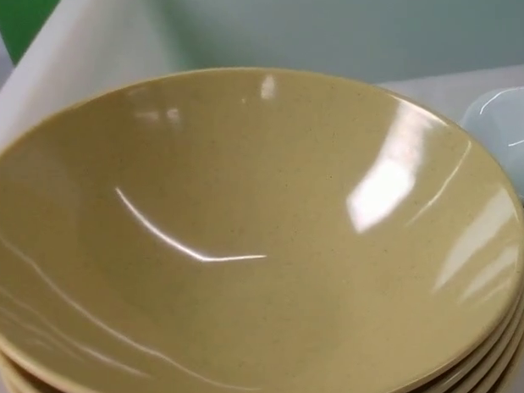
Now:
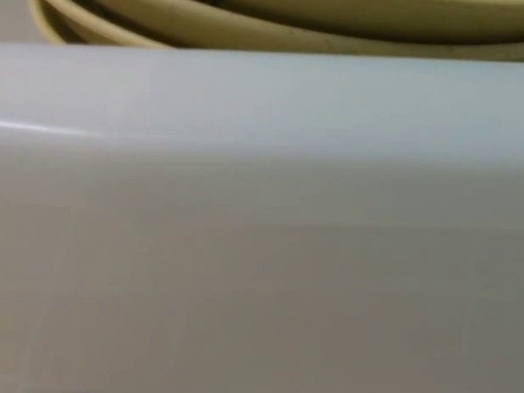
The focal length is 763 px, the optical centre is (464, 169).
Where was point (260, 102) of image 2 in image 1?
out of view
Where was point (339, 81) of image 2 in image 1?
out of view
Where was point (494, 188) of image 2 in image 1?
out of view
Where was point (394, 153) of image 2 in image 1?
out of view
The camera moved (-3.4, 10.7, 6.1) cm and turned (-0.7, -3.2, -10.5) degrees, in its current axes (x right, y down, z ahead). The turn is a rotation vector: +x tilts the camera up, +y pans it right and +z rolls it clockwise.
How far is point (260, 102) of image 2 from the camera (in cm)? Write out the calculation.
In image 1: out of view, so can't triangulate
Estimated depth ≈ 14.0 cm
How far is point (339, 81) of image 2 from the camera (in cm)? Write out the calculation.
In image 1: out of view, so can't triangulate
Estimated depth ≈ 14.5 cm
